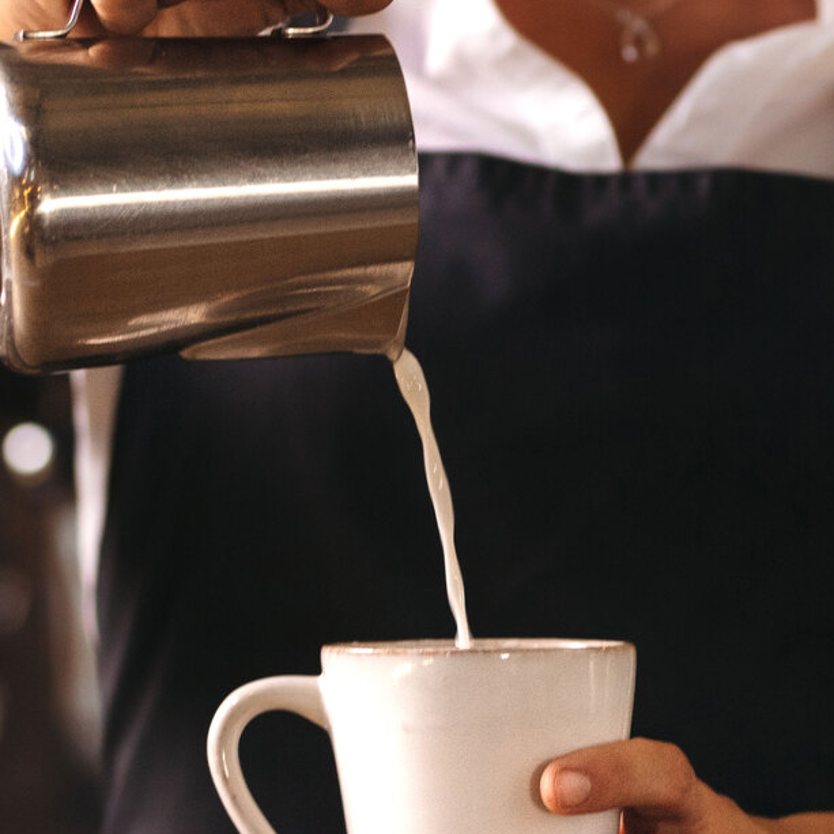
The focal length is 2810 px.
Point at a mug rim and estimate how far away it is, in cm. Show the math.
Pixel: (476, 645)
Opposite edges: (321, 648), (631, 645)
Size in pixels = √((631 - 321)² + (648 - 645)²) = 310 px
Real size ≈ 8.7 cm
Distance from the camera = focal length · real size / size in pixels = 2810 · 8.7 / 310 = 78.9 cm
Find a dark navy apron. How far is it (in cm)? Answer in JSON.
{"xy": [602, 497], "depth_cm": 101.2}
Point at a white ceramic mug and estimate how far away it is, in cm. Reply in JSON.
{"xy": [441, 811], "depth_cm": 76.1}
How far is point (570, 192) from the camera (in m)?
1.02
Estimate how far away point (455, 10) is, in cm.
107.3
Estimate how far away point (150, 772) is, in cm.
102.3
